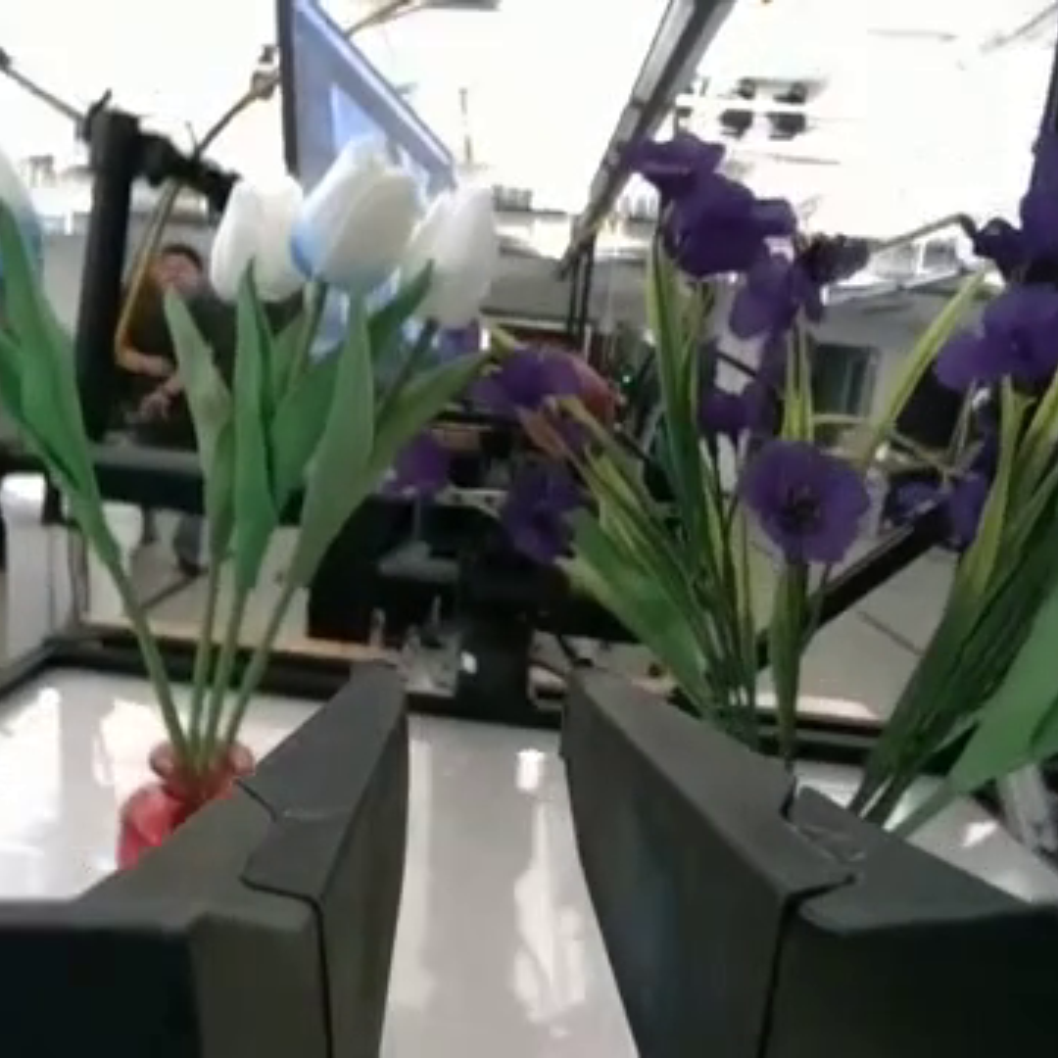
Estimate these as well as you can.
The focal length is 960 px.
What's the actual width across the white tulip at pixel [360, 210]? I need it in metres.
0.035
